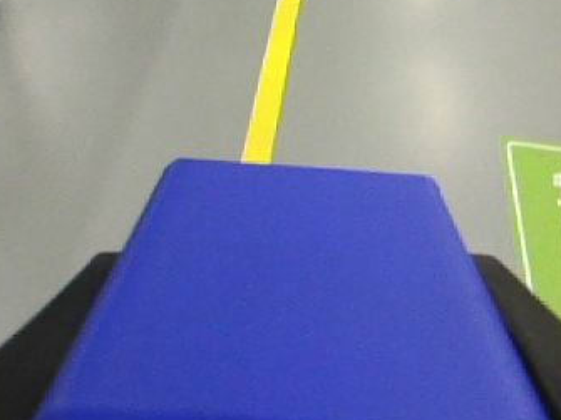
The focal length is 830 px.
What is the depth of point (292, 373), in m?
0.085
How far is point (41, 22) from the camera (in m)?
1.894
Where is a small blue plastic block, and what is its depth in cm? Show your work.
Position in the image: (293, 365)
Edge pixels: (72, 348), (513, 348)
Apparent span = 513 - 72 = 441 px
Actual span ≈ 4.7 cm
Distance = focal length · actual span / apparent span = 830 · 4.7 / 441 = 8.8 cm
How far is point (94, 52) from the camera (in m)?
1.822
